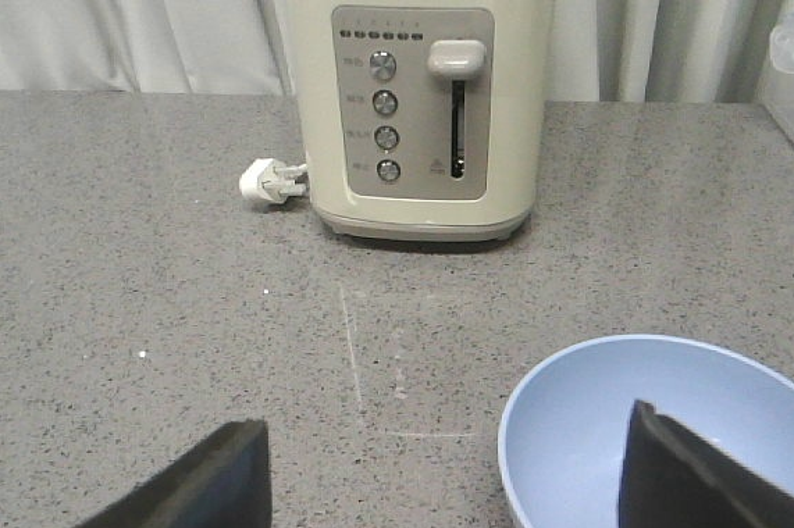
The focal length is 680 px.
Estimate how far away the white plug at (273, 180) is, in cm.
47.9
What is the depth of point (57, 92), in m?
0.650
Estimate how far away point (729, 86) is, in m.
0.648
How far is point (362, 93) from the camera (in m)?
0.373
